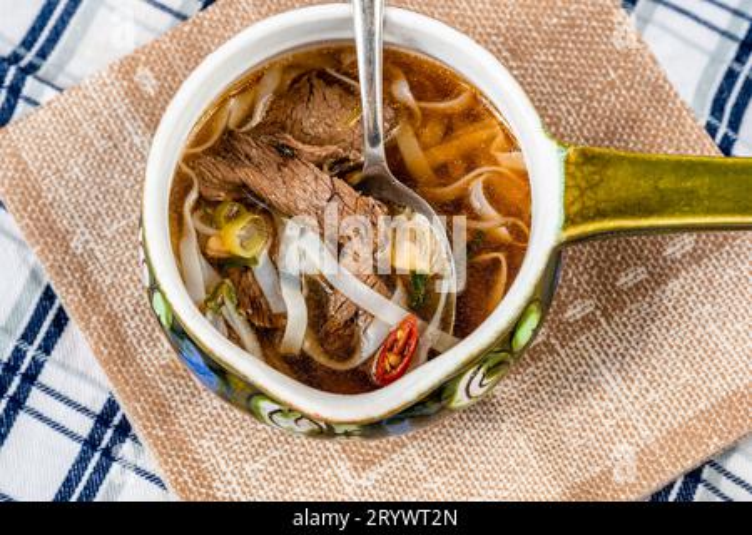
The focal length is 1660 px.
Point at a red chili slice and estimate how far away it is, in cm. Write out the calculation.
Location: (396, 351)
Endpoints: (378, 385), (415, 316)
Size in pixels = sqrt((415 - 378)^2 + (385 - 316)^2) = 78 px
True size ≈ 2.4 cm
Depth = focal length * true size / size in pixels = 1660 * 2.4 / 78 = 51.1 cm
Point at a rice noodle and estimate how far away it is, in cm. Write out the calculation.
Location: (360, 288)
Endpoints: (298, 243), (447, 350)
Size in pixels = sqrt((447 - 298)^2 + (350 - 243)^2) = 183 px
True size ≈ 5.7 cm
Depth = focal length * true size / size in pixels = 1660 * 5.7 / 183 = 51.7 cm
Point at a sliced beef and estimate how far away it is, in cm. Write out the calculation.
Location: (294, 199)
Endpoints: (236, 132), (356, 328)
Size in pixels = sqrt((356 - 236)^2 + (328 - 132)^2) = 230 px
True size ≈ 7.2 cm
Depth = focal length * true size / size in pixels = 1660 * 7.2 / 230 = 52.0 cm
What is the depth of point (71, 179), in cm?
55.0
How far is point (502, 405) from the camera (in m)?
0.552
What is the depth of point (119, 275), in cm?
55.0
